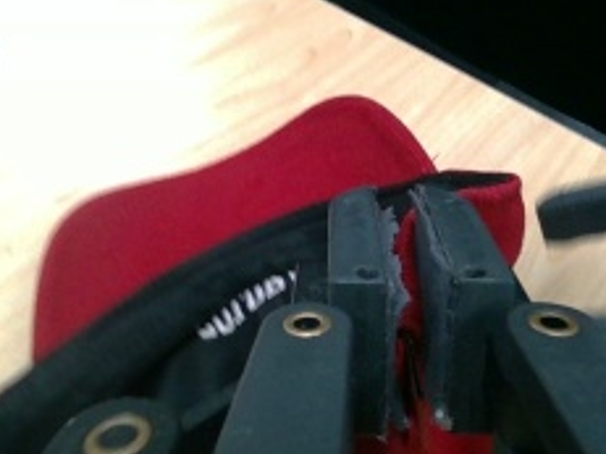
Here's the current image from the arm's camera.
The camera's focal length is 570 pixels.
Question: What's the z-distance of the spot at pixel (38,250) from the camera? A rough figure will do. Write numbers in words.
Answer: twenty-nine centimetres

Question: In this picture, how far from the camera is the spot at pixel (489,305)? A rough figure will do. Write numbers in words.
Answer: eight centimetres

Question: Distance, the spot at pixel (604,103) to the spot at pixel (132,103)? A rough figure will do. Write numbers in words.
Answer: one hundred thirteen centimetres

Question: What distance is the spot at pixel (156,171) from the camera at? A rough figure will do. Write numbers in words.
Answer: thirty-three centimetres

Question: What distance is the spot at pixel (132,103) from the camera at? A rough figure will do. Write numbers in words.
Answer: thirty-seven centimetres

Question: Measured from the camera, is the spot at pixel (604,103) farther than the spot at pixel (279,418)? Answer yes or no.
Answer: yes

